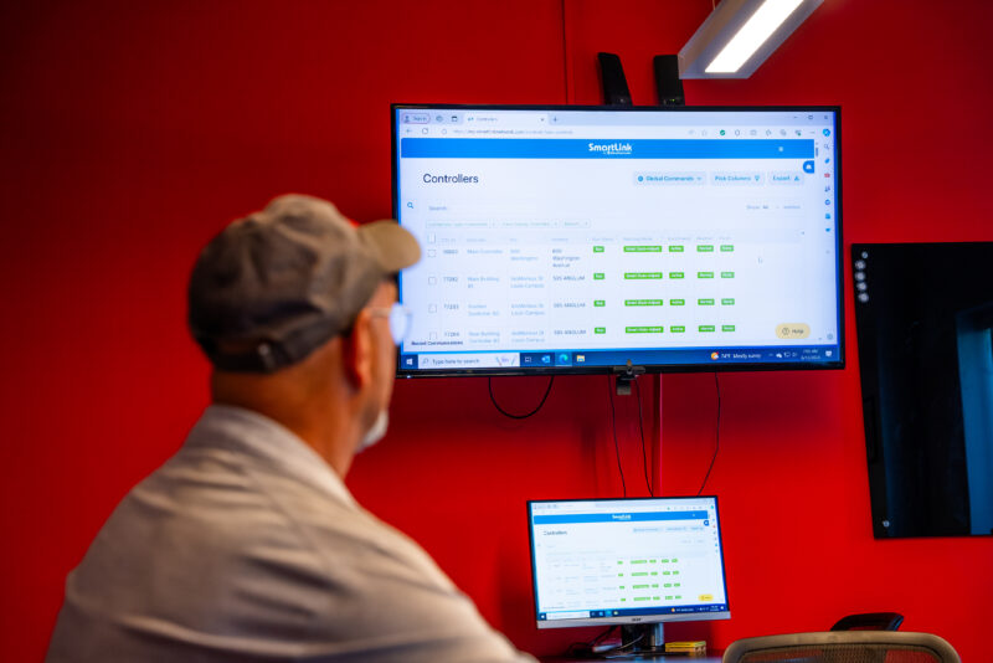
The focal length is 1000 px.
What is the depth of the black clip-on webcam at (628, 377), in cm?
279.7
